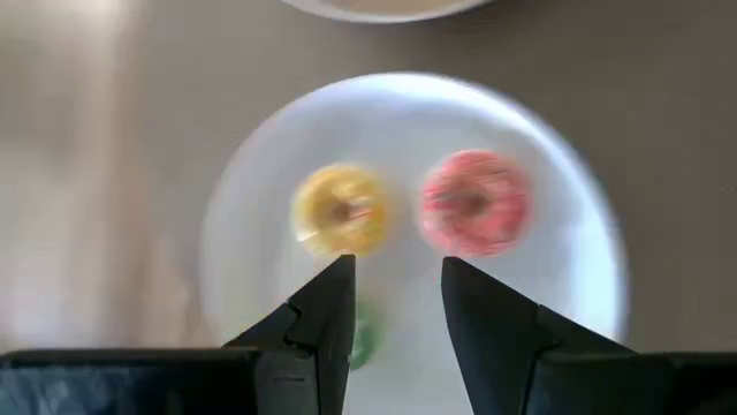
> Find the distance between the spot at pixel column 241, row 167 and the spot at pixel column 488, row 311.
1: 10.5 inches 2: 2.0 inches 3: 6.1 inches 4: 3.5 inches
3
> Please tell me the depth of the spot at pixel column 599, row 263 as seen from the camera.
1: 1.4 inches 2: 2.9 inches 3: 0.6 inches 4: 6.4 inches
4
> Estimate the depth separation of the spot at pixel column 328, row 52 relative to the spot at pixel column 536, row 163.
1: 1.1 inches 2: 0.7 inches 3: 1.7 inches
1
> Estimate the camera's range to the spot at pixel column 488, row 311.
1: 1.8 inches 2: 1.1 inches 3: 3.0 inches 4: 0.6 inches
3
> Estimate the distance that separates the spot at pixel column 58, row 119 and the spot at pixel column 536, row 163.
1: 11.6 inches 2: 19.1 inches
1
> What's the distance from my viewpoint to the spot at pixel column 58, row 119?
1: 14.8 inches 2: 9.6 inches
2
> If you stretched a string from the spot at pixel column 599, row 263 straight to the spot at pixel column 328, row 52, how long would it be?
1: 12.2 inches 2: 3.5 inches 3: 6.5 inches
3
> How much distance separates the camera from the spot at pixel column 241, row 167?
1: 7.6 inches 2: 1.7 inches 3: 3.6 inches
1
